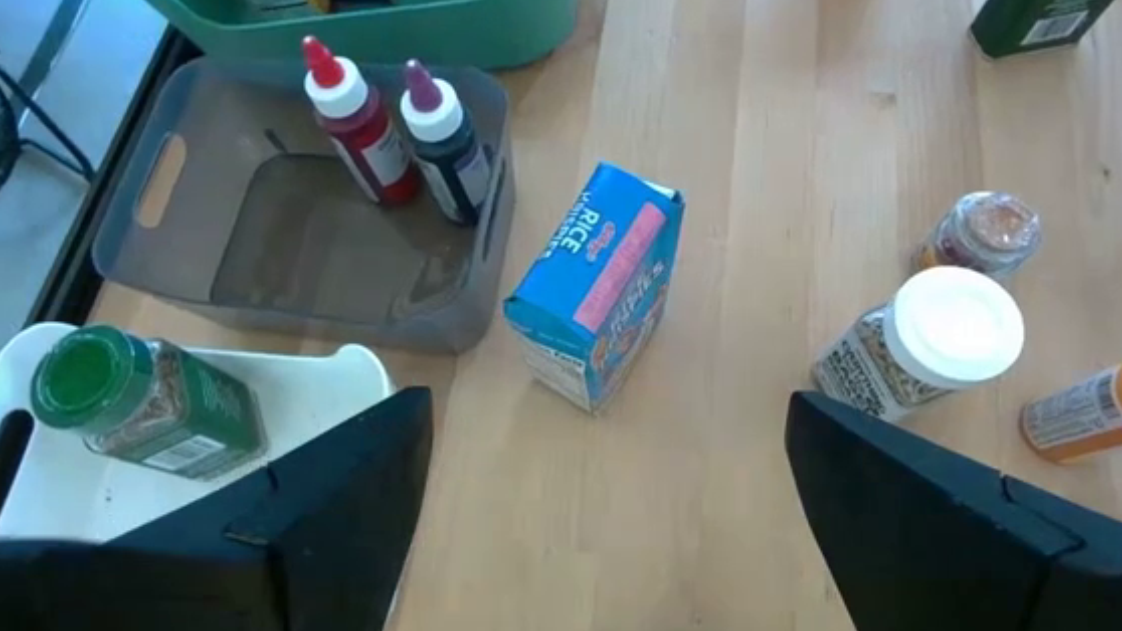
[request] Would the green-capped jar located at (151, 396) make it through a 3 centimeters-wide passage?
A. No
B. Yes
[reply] A
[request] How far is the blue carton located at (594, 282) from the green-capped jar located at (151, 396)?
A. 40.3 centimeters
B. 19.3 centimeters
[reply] B
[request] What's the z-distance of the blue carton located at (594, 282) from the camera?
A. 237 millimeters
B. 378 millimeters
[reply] A
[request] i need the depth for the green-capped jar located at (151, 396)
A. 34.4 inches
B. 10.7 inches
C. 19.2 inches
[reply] B
